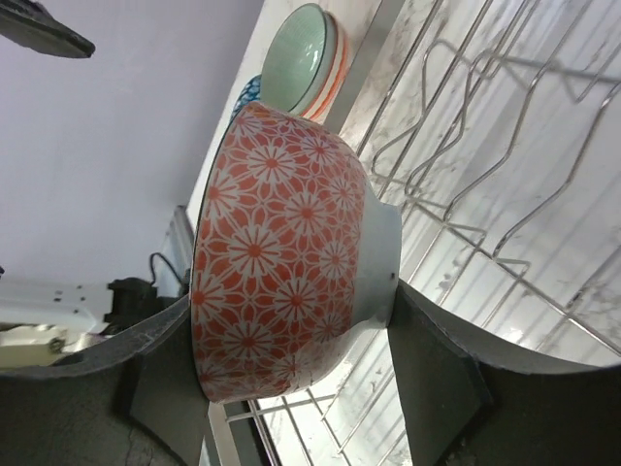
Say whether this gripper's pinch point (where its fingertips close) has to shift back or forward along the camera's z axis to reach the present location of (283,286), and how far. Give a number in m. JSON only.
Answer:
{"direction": "back", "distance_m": 0.049}

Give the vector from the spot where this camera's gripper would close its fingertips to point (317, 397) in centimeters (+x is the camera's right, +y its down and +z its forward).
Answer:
(1.1, 13.8, 21.8)

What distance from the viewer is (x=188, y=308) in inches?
4.30

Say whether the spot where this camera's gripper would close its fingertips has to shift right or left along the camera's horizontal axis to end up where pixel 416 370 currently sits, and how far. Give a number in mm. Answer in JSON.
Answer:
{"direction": "right", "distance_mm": 32}

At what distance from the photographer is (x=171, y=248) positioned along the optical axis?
33.06 inches

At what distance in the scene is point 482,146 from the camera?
0.271m

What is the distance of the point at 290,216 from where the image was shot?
4.05 inches

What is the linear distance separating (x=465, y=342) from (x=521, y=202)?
19.3cm

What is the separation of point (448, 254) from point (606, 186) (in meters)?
0.103

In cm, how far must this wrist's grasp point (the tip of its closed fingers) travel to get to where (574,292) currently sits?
16.2

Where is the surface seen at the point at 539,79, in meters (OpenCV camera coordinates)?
(0.147, -0.099, 0.240)

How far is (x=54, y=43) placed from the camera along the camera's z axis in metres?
0.142

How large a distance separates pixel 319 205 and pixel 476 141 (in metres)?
0.215

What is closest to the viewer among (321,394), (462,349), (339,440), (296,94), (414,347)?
(462,349)

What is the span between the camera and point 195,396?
0.354 feet

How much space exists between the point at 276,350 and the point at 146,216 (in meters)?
0.826

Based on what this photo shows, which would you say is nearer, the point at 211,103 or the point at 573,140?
the point at 573,140

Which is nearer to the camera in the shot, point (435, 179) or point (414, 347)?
point (414, 347)

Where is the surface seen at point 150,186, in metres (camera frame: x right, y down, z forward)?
(-0.341, -0.101, 0.815)

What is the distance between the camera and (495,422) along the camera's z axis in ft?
0.201

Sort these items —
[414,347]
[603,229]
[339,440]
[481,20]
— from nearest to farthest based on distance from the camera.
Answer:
[414,347], [603,229], [481,20], [339,440]

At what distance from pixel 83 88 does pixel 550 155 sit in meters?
0.728

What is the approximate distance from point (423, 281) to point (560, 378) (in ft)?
0.835

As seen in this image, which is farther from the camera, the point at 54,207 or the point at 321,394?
the point at 54,207

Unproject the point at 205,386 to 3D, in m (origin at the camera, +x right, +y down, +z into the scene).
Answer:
(-0.030, 0.044, 0.109)

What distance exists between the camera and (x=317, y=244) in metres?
0.104

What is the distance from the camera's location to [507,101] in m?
0.261
